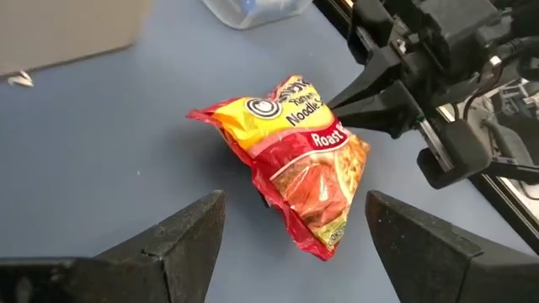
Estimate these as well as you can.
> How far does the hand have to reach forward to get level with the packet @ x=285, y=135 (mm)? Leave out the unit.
57
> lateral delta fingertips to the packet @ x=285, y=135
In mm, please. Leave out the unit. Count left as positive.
3
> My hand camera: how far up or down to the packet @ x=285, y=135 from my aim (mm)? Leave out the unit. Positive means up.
11
